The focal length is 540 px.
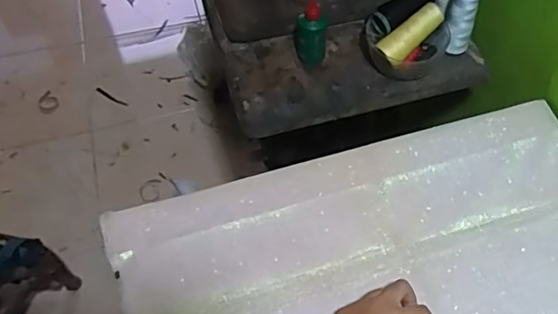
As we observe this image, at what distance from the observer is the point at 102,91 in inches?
69.80

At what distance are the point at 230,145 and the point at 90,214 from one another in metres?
0.42

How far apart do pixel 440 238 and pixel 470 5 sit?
34.0 cm

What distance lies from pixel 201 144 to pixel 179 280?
1063 millimetres

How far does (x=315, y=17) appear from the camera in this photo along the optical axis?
2.426 ft

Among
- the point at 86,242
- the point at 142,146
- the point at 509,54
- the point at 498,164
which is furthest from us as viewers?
the point at 142,146

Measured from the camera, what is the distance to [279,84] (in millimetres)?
799

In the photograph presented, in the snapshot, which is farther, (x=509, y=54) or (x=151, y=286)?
(x=509, y=54)

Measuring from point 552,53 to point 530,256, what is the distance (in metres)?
0.29

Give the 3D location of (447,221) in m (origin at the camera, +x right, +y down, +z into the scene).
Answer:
(0.209, 0.080, 0.646)

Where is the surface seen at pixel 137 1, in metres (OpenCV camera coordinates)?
(-0.521, -0.588, 2.063)

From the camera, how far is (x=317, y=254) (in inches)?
24.79

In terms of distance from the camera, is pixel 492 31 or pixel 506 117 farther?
pixel 492 31

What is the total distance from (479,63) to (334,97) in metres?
0.24

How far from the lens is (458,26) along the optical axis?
76.1cm

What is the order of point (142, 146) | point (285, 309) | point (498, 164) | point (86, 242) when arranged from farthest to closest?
point (142, 146) > point (86, 242) > point (498, 164) > point (285, 309)

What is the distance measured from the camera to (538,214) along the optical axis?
0.64 metres

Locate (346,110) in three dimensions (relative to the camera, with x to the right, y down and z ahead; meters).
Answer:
(0.099, -0.067, 0.768)

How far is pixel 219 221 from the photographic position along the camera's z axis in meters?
0.66

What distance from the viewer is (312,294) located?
0.61m

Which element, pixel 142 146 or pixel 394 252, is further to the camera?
pixel 142 146

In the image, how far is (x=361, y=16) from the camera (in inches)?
33.36

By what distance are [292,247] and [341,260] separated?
2.31 inches
